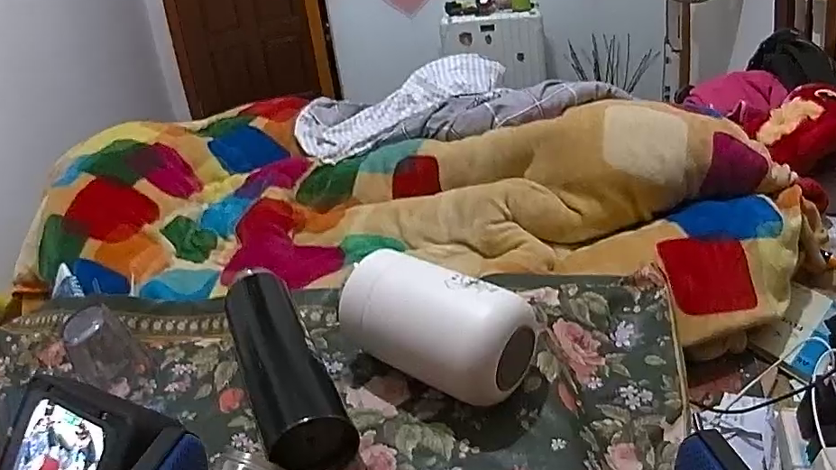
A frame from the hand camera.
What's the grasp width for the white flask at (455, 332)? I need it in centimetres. ~7.8cm
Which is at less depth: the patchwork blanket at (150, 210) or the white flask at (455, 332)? the white flask
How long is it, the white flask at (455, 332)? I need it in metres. ~0.143m
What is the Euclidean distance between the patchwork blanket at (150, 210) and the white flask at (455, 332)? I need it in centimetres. ~71.1cm
